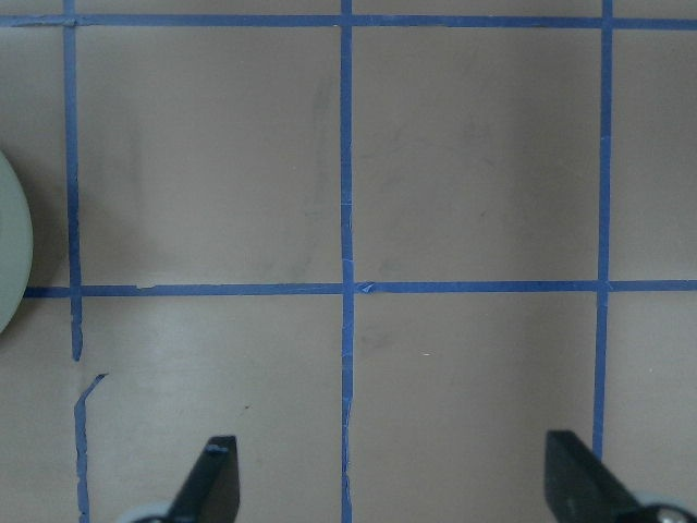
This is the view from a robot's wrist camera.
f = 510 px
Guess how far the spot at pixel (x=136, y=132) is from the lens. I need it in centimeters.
44.2 cm
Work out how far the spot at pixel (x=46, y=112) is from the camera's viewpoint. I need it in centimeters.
43.8 cm
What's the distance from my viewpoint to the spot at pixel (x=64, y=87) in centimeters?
43.7 cm
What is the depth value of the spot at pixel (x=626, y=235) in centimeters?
46.5 cm
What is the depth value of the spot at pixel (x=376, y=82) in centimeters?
44.7 cm
